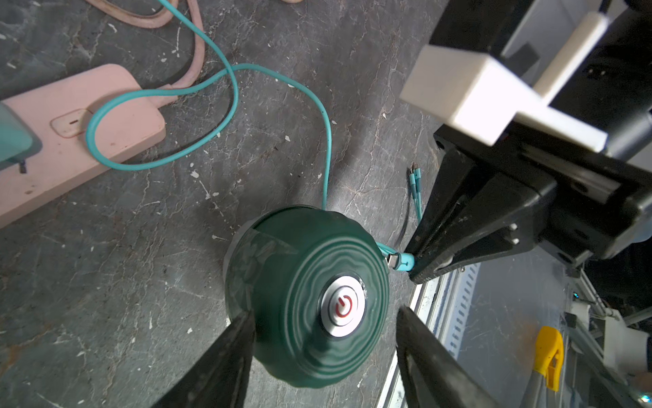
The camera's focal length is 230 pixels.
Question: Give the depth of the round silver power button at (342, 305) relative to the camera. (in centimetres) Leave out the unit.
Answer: 10.4

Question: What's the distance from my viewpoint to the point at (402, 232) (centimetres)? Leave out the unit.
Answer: 29.4

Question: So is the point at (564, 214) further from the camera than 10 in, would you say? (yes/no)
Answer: no

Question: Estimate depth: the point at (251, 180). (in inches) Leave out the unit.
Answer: 7.9

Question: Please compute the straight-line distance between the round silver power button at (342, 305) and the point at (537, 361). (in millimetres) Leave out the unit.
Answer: 576

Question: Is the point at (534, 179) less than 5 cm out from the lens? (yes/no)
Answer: no

